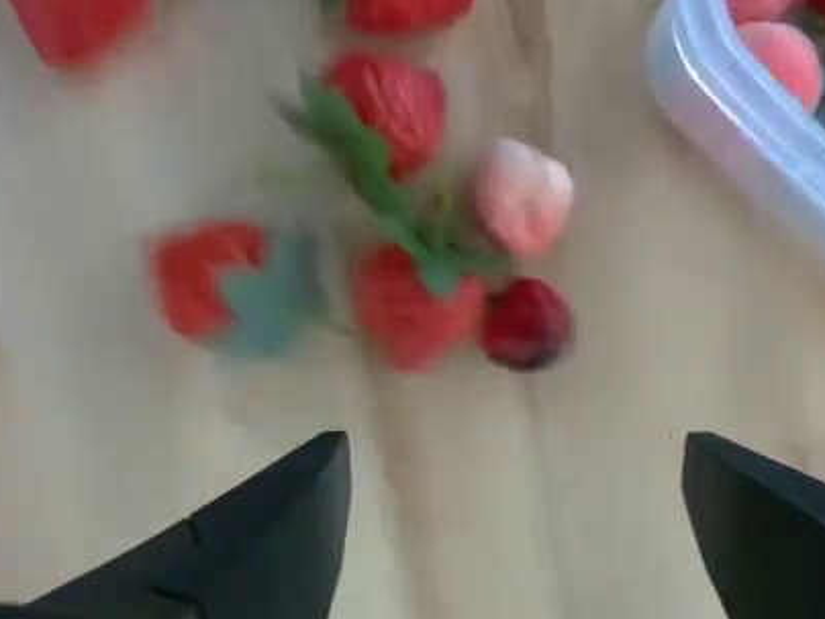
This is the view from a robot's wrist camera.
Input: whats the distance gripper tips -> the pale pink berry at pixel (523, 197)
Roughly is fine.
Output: 79mm
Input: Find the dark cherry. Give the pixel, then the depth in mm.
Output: (525, 323), 171mm
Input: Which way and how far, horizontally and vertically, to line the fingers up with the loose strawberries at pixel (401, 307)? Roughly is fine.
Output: Left by 28mm, then up by 10mm
